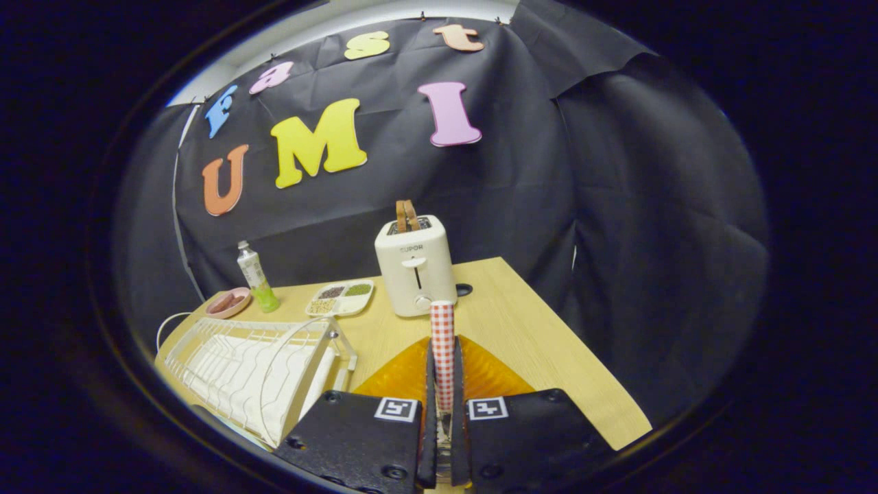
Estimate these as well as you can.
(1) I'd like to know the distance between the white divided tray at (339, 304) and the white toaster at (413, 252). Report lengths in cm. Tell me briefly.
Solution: ~24.1 centimeters
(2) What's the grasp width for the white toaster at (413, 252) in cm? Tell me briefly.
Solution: About 11.7 centimeters, judging by the image.
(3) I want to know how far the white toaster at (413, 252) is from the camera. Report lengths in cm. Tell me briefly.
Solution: It's roughly 34.3 centimeters from the lens.
